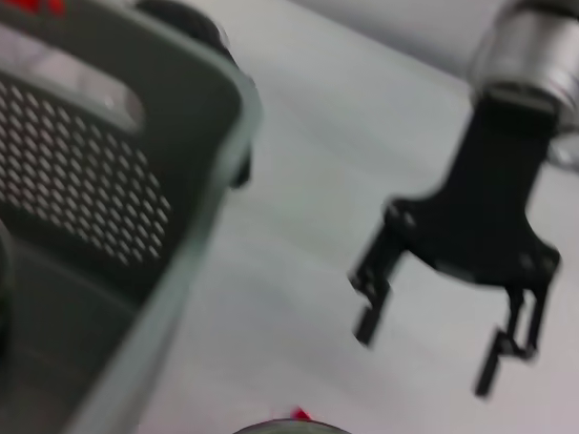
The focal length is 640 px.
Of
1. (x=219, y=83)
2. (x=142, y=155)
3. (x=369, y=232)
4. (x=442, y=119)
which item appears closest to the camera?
(x=219, y=83)

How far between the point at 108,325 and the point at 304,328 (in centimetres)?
13.8

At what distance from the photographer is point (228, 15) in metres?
0.762

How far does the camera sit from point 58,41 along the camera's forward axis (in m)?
0.333

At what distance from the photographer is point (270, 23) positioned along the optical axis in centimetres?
77.9

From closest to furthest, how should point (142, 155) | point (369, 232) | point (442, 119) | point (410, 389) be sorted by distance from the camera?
point (142, 155)
point (410, 389)
point (369, 232)
point (442, 119)

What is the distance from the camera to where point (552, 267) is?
1.071 feet

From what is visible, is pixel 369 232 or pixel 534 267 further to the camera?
pixel 369 232

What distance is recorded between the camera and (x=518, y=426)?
0.461 metres

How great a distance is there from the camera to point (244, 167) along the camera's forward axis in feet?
1.651

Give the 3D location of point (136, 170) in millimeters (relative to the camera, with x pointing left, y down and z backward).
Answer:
(89, -27, -367)

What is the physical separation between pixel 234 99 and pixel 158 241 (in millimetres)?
124

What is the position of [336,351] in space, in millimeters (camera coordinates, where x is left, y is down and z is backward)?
(-33, 96, -458)

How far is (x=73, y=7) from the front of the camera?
0.320 m

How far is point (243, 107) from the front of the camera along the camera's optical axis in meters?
0.290

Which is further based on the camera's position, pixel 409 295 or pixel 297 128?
pixel 297 128

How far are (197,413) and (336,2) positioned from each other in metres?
0.609

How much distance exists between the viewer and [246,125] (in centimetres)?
28.0

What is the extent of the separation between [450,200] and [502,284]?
50 millimetres

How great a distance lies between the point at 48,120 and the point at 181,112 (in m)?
0.088

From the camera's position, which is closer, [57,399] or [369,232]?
[57,399]

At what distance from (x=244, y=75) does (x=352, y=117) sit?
390 mm

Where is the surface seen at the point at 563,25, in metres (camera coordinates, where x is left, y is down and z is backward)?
(-0.142, -0.099, -0.339)
